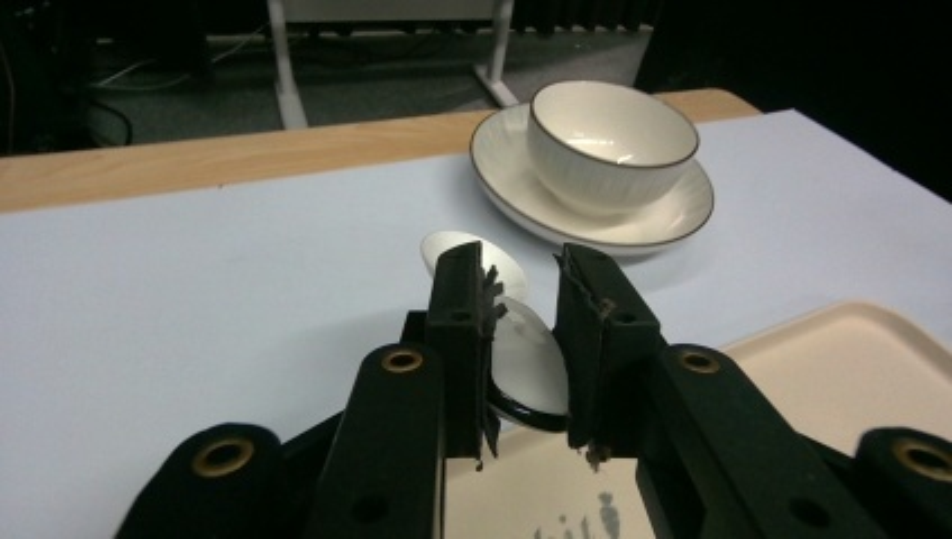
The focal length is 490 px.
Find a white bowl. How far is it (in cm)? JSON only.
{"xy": [614, 142], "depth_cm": 37.3}
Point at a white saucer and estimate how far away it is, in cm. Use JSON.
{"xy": [638, 232], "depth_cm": 34.1}
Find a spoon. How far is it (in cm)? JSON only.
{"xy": [526, 394], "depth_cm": 9.2}
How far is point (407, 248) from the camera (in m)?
0.318
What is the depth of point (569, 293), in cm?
9.8
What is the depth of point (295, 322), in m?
0.267
